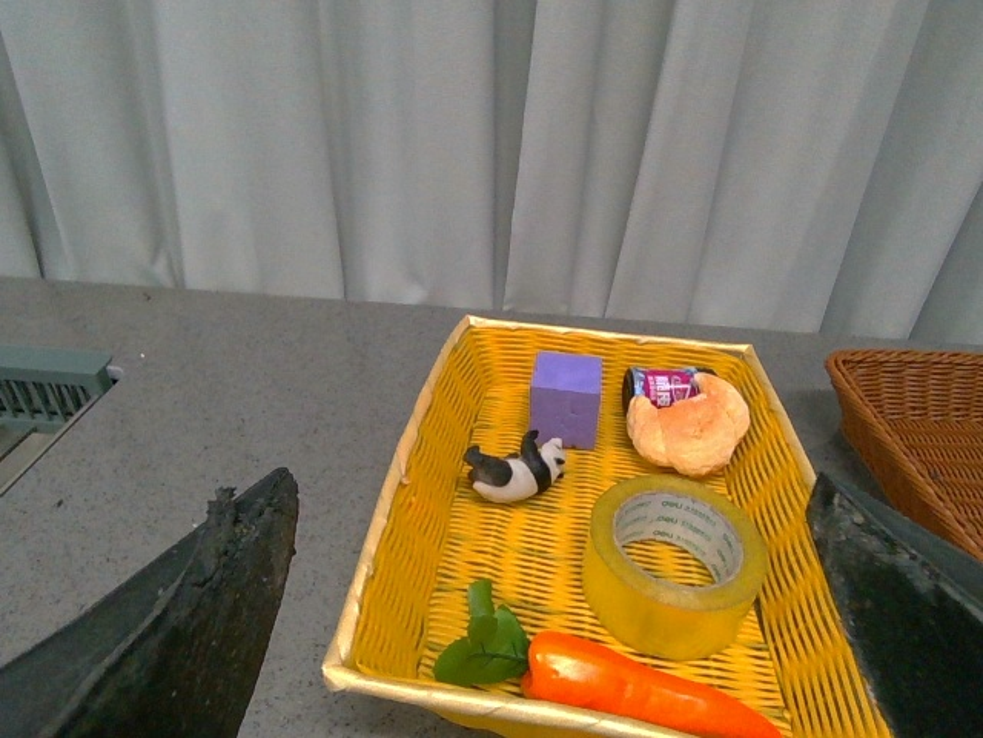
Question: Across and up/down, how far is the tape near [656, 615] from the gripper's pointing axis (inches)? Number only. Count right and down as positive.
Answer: (3.3, 8.8)

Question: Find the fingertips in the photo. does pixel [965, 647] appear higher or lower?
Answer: lower

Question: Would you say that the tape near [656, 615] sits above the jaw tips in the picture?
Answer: no

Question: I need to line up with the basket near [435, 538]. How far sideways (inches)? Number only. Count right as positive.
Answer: -1.9

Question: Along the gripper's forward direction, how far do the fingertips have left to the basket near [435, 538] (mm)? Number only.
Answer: 228

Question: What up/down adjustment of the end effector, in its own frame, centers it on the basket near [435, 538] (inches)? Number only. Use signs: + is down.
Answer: 9.3

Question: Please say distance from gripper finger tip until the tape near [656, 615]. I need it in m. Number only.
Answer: 0.285

